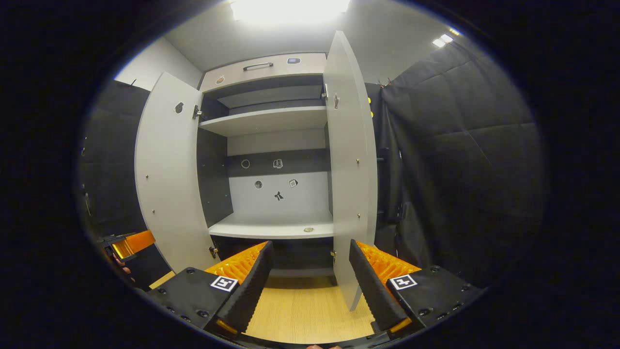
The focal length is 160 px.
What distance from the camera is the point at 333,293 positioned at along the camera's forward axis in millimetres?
556

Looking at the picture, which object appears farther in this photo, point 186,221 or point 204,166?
point 204,166

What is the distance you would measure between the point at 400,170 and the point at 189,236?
4.079 ft

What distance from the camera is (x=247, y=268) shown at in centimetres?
8.9

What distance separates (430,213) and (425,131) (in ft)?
1.805

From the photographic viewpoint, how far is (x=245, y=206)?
0.726 m

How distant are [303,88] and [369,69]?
998 mm

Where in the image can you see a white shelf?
(264,120)

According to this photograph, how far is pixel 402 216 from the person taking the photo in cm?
94.4

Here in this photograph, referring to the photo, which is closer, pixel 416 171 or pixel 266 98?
pixel 266 98

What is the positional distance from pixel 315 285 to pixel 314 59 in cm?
112.9

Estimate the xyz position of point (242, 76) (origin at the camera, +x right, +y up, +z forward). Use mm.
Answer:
(-236, 399, 395)

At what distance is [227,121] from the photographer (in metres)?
0.445

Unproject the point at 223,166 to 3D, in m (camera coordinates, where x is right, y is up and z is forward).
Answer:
(-0.411, 0.060, 0.647)

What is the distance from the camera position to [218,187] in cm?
61.0

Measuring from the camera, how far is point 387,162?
0.993 meters

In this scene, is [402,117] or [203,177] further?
[402,117]

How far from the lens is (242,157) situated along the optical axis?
703 millimetres
